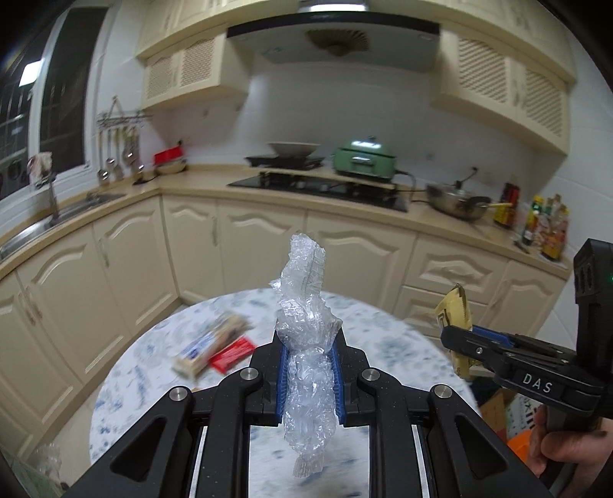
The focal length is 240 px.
How far away from the viewer does the spot at (256, 226) sit (m)? Just the number.
0.952

How far away from the viewer does the spot at (290, 400) sit (m)? Just the number.
0.090

How far away from the viewer does the spot at (243, 72) sit (m)? Just the number.
1.068

How far away from the viewer does the spot at (435, 168) sit (m)? Just the number.
1.106

How far away from the viewer does the spot at (318, 456) sit (m)? Just the number.
0.084

